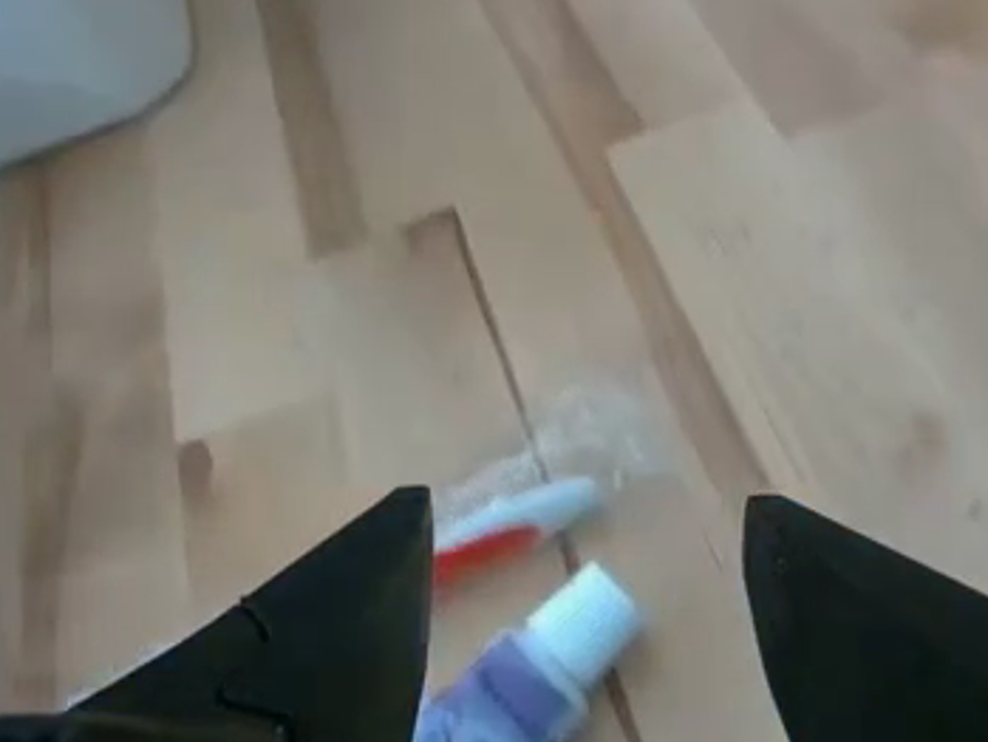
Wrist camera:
I'd like to know the vertical offset, gripper frame, from my fingers' line to the white cap at <584, 621>.
Shift 5cm down to line up.

Does the slim pink-handled toothbrush at <505, 511> lie left or right of the jaws?
Left, judging by the image.

What advance is still needed to bring the fingertips level with the white cap at <584, 621>?
5cm ahead.

I need the approach-axis distance from the fingertips to the slim pink-handled toothbrush at <505, 511>.
Approximately 8cm.

